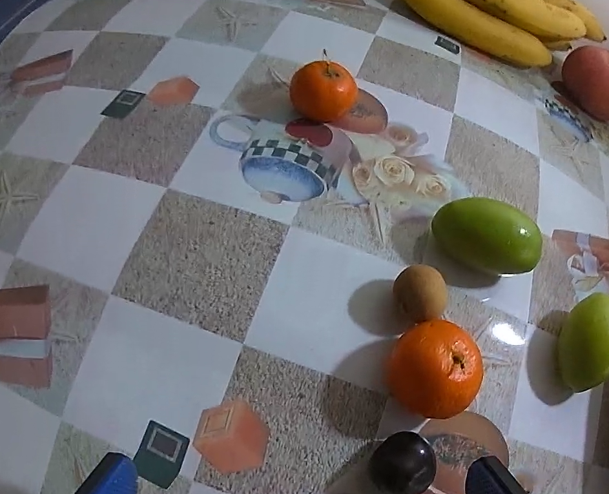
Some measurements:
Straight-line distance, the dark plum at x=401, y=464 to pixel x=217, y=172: 16.4 cm.
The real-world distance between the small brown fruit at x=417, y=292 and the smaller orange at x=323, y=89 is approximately 11.8 cm.
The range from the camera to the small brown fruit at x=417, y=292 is 16.1 cm.
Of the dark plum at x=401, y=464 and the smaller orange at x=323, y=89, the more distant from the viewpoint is the smaller orange.
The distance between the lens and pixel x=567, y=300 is 19.6 cm.
